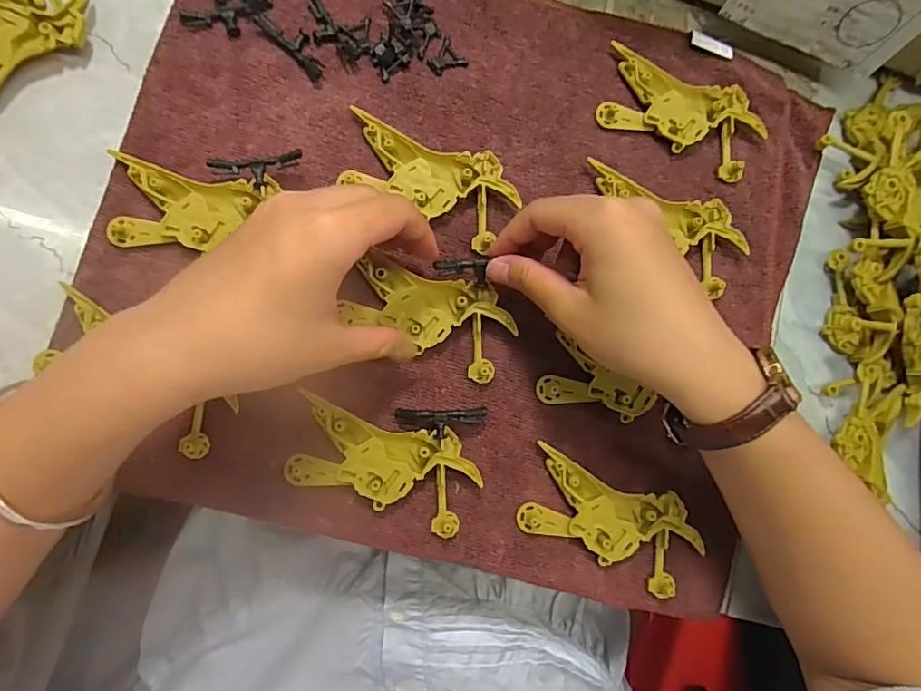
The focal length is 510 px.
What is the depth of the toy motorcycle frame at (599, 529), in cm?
28.5
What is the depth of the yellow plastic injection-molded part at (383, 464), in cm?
27.5
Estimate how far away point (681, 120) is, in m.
0.305
